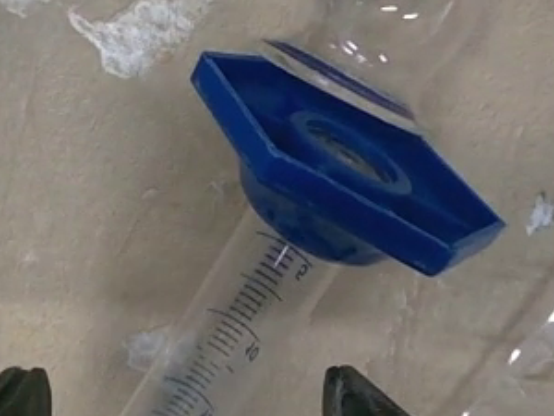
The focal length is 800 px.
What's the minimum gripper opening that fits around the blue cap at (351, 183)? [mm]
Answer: 44 mm
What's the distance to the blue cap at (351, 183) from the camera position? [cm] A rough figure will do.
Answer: 12 cm
